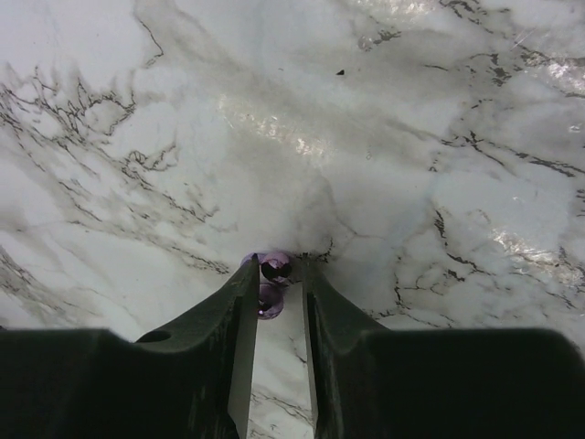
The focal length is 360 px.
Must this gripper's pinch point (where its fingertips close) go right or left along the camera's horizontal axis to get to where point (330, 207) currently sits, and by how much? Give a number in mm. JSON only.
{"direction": "right", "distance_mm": 20}

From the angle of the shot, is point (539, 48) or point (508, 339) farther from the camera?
point (539, 48)

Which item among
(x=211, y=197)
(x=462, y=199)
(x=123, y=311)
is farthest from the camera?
(x=123, y=311)

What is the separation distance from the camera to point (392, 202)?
0.13m

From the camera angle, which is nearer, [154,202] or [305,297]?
[305,297]

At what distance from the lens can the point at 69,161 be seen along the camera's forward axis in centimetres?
17.8

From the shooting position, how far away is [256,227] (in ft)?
0.50

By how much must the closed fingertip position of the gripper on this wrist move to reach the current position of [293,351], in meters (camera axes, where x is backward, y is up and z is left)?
(-0.027, -0.044, -0.006)

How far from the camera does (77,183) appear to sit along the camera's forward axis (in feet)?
0.60

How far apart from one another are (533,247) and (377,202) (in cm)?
5.3

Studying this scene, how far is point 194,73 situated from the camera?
0.14m

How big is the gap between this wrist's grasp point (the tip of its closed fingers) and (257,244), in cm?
1.6

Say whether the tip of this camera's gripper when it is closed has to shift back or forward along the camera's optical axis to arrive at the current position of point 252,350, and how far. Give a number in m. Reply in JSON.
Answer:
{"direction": "back", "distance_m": 0.025}

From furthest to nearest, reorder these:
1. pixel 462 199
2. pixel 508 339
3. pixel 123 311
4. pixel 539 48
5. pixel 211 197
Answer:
pixel 123 311 > pixel 211 197 > pixel 462 199 > pixel 539 48 > pixel 508 339

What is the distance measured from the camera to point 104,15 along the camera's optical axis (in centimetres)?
13.8

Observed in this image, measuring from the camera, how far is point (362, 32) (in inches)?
4.33

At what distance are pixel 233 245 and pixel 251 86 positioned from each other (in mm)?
69

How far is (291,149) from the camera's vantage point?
13.4 centimetres

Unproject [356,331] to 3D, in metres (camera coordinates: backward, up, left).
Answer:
(-0.077, -0.023, -0.013)

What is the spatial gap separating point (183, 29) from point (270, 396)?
0.18m

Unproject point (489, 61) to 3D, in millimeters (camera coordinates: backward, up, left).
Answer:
(-102, 46, -56)

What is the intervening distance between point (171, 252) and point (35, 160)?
89 mm

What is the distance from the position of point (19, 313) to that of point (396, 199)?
28.0cm

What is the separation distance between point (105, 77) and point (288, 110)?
8.3cm

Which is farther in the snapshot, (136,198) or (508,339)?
(136,198)

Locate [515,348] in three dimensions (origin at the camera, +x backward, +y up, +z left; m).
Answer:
(-0.032, -0.012, -0.020)

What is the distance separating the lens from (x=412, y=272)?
136 mm
